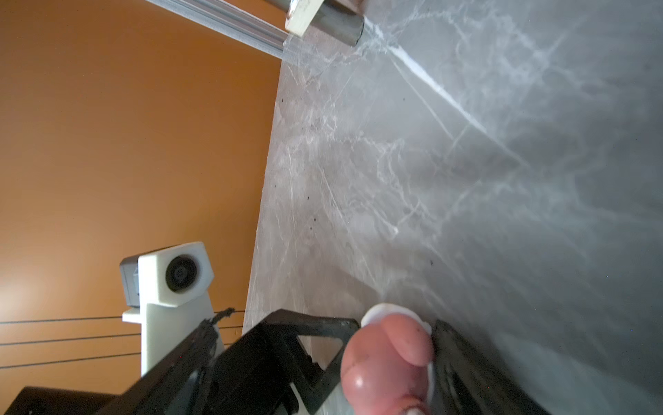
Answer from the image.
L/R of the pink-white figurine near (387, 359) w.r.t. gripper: right
